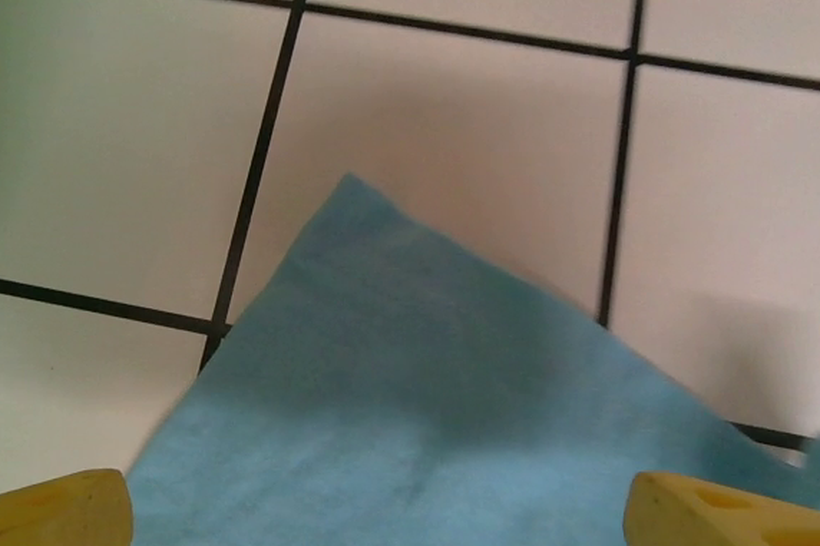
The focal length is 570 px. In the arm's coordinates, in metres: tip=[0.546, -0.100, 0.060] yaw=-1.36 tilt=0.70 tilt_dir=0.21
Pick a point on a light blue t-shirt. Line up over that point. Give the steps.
Light blue t-shirt: pixel (415, 447)
Spot straight below the gripper: (375, 475)
Error right in the picture ≈ 0.009 m
Error up in the picture ≈ 0.006 m
Picture right, in the arm's axes = (cos(yaw), sin(yaw)) = (cos(-1.36), sin(-1.36)) = (0.209, -0.978)
Picture up, in the arm's axes = (-sin(yaw), cos(yaw)) = (0.978, 0.209)
Move = error right × picture right + error up × picture up = 0.009 × (0.209, -0.978) + 0.006 × (0.978, 0.209) = (0.008, -0.008) m
Target = tip + move = (0.546, -0.100) + (0.008, -0.008) = (0.554, -0.108) m
Distance to move = √(0.008² + (-0.008)²) = 0.011 m
Lined up before the move (within 0.02 m)? 0.011 < 0.02, so yes
